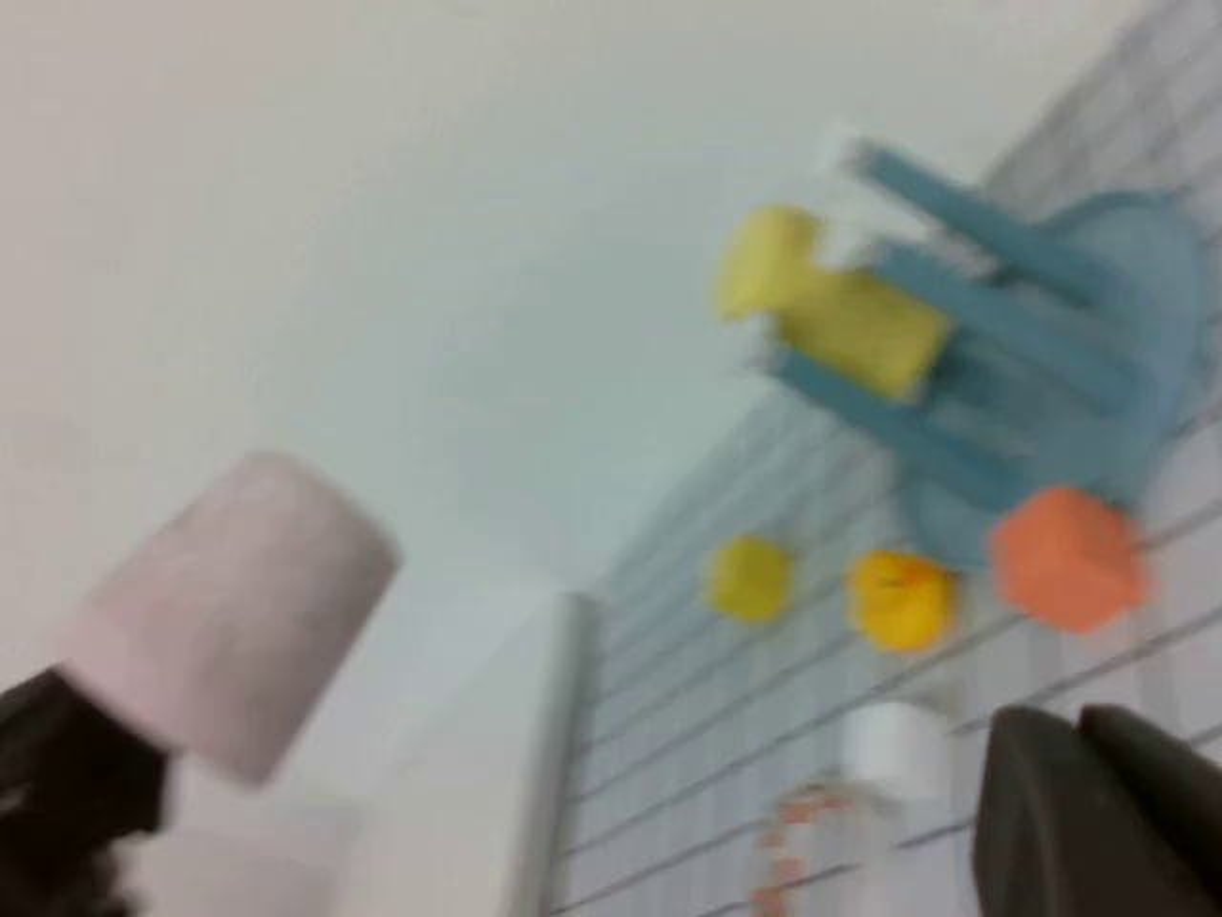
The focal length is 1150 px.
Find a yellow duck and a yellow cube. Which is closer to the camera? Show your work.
Yellow duck: pixel (902, 591), depth ≈ 49.8 cm
Yellow cube: pixel (749, 574), depth ≈ 62.4 cm
Comparison: 49.8 < 62.4
Closer to the camera: yellow duck
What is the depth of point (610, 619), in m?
0.869
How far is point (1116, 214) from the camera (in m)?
0.506
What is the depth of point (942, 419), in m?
0.544
